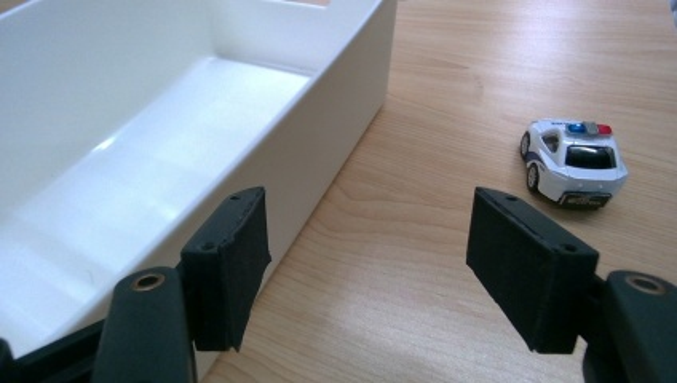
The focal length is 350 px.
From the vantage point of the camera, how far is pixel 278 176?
0.14 metres

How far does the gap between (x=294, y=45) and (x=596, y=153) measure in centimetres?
22.8

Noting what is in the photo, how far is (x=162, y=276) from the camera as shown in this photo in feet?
0.21

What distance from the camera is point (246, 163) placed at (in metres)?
0.11

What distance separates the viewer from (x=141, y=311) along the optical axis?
0.187 feet

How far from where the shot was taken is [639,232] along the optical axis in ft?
0.60

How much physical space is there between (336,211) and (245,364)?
94 mm

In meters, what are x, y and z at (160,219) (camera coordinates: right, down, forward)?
(-0.110, 0.017, 0.215)

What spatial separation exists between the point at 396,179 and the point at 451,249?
2.22 inches

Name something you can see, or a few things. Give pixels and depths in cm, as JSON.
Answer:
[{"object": "white bin", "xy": [160, 158], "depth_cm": 24.8}]

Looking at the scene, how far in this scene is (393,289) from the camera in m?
0.17

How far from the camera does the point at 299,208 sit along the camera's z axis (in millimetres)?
183

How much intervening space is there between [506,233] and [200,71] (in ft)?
1.03

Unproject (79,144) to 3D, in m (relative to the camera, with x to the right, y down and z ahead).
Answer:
(-0.189, -0.035, 0.252)

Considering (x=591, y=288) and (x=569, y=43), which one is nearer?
(x=591, y=288)

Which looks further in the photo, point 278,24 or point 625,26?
point 625,26

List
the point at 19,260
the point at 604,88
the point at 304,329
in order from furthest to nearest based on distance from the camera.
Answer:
the point at 604,88 > the point at 19,260 > the point at 304,329

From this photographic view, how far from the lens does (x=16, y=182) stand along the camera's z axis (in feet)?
0.74
